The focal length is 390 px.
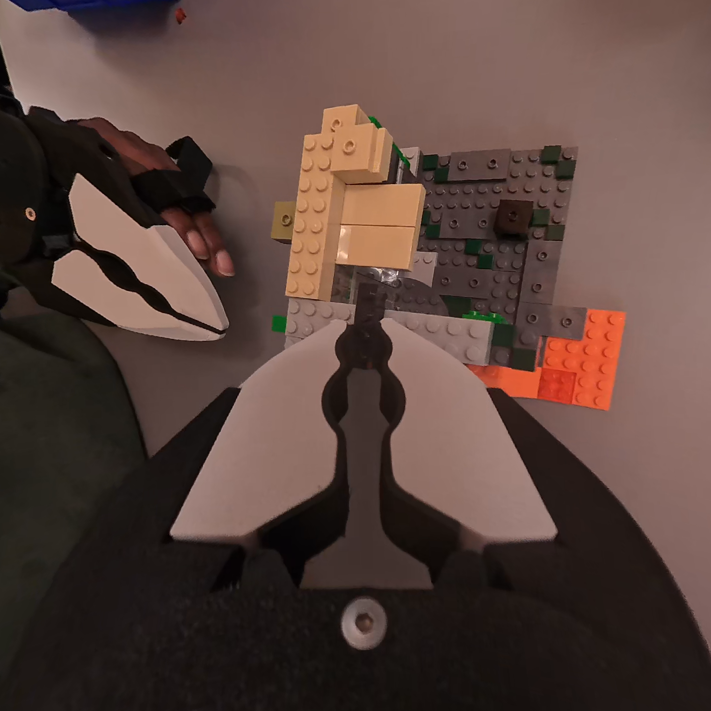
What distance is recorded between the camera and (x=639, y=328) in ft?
0.60

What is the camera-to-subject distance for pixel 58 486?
301 millimetres

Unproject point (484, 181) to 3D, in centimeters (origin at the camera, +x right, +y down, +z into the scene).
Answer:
(7.2, -9.7, 21.3)

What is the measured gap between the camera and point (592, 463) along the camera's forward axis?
19.2 cm

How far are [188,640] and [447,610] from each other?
33mm

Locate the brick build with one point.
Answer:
(428, 248)

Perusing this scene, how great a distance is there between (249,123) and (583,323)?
0.893 feet

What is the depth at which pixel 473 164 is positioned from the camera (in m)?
0.21

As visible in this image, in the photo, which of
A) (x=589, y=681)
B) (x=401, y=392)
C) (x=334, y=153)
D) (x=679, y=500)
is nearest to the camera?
(x=589, y=681)

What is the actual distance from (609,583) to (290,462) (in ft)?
0.18

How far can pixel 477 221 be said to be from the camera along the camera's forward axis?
0.698 feet

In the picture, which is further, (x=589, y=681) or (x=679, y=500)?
(x=679, y=500)

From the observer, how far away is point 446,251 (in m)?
0.22

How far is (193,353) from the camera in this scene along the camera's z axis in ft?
1.06

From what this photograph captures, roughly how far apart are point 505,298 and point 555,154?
2.96 inches

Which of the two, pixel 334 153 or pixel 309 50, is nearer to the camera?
pixel 334 153

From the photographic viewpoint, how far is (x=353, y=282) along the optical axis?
16.8 centimetres

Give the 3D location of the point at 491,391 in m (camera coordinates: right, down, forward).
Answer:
(0.033, 0.008, 0.095)
